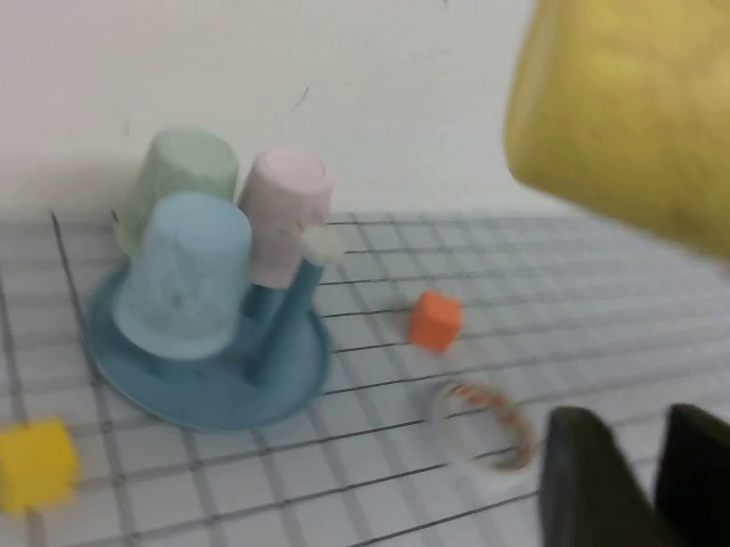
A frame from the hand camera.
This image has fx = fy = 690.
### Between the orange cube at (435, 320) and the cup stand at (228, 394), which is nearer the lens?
cup stand

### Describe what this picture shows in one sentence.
Pastel cups hang upside down on a stand on a striped surface, with small cubes and a ring nearby, a large yellow object at the upper right and dark gripper fingers at the lower right.

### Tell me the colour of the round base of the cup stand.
Dull blue

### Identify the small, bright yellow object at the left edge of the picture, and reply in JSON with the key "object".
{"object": "cube"}

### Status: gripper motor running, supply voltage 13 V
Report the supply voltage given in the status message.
13 V

